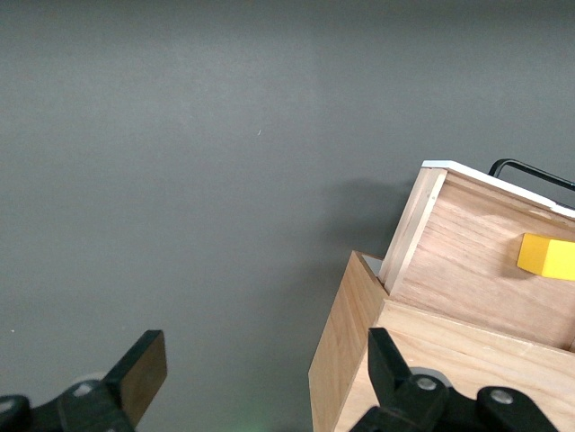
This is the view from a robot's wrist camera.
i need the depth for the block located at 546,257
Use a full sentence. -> The block located at 546,257 is at a depth of 44.3 cm.
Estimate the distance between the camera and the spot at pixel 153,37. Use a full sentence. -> The spot at pixel 153,37 is at a depth of 53.4 cm.
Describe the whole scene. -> A light wooden cabinet with an open drawer stands at the right on a plain grey surface. The drawer has a white-edged front with a black handle, and a yellow block is inside it. Two black gripper fingers reach in from the bottom edge.
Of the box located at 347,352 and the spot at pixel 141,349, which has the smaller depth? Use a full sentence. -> Comparing the box located at 347,352 and the spot at pixel 141,349, the smaller distance from the camera belongs to the spot at pixel 141,349.
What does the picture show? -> A robot gripper's view of an open wooden drawer with a yellow block inside, on a plain grey surface.
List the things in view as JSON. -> ["wooden cabinet", "open drawer", "black handle", "yellow block", "gripper fingers", "grey surface"]
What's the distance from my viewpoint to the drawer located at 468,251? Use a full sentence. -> The distance from the camera to the drawer located at 468,251 comes out to 48.7 cm.
